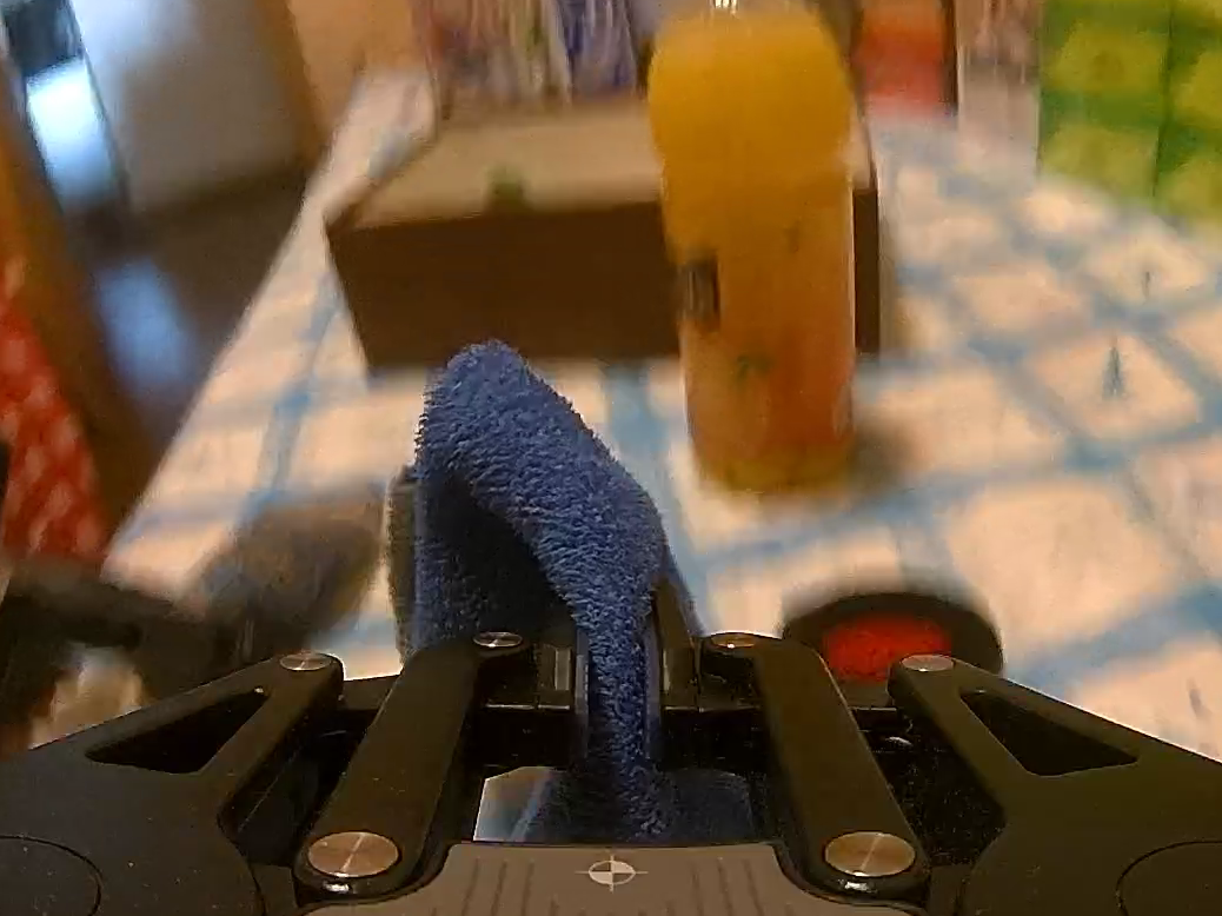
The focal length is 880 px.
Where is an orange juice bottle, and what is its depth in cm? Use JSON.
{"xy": [752, 98], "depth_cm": 33.3}
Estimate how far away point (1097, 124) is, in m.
0.648
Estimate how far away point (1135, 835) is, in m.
0.055
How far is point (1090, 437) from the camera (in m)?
0.416
